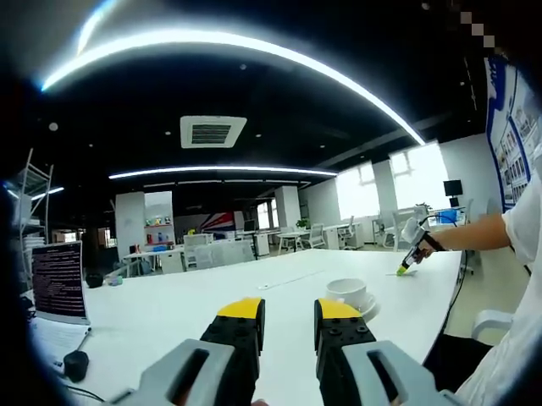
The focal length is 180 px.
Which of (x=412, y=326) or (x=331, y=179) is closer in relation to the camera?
(x=412, y=326)

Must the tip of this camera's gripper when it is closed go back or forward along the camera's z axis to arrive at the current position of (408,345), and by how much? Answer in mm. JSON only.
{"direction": "forward", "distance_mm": 67}

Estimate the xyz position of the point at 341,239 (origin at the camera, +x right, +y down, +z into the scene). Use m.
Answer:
(1.588, 0.557, 4.764)

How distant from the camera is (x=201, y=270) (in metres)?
1.038

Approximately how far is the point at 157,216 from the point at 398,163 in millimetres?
6168

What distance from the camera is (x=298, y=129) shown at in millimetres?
3041

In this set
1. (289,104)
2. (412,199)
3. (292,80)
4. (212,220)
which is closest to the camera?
(292,80)

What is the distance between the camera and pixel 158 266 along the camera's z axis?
4.118 metres

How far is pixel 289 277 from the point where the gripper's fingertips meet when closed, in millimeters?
669

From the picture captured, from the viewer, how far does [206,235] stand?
2.928 meters

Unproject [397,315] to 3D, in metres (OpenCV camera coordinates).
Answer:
(0.252, 0.212, 0.298)

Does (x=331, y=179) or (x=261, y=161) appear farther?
(x=331, y=179)

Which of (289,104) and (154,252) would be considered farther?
(154,252)

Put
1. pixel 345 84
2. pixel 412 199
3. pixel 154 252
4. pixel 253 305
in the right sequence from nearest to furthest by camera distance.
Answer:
pixel 253 305 → pixel 345 84 → pixel 154 252 → pixel 412 199

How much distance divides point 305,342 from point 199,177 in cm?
518.6

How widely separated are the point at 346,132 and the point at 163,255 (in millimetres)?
4246

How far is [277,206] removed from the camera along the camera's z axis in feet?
20.542

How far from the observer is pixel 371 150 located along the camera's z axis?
164.77 inches

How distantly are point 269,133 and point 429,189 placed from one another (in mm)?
4008

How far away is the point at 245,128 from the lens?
107.48 inches

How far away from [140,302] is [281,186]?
602.5 centimetres

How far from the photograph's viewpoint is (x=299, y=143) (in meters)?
3.579

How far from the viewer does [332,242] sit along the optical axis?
4.472m

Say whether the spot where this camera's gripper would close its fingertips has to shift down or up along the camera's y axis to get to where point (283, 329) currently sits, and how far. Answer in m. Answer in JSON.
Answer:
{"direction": "down", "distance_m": 0.193}

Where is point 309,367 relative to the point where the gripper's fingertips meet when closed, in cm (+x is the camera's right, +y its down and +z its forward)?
(4.3, 18.5, 8.7)

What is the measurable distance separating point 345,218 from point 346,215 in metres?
0.155

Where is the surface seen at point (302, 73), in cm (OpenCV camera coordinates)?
(22.7, -180.6, 164.9)
